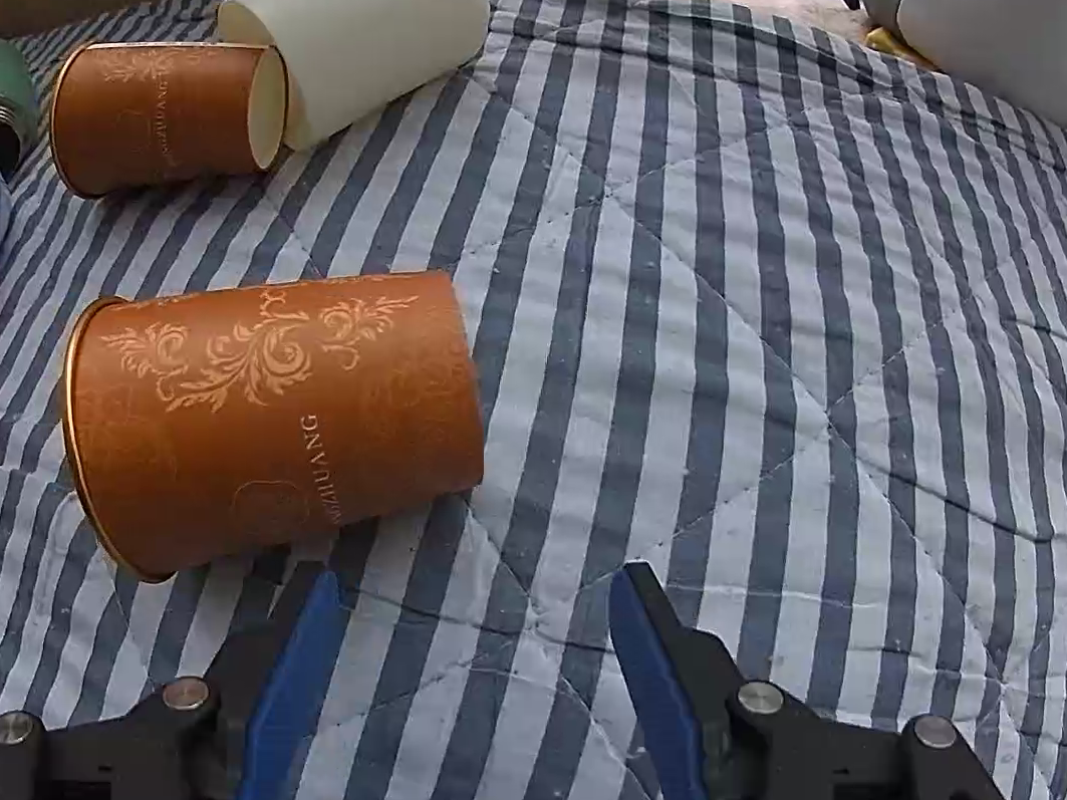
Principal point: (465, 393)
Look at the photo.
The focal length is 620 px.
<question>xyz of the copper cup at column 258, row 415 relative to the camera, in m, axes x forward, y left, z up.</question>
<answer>0.115, 0.041, 0.000</answer>
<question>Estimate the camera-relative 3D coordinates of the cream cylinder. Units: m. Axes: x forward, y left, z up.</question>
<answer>0.194, 0.037, 0.146</answer>
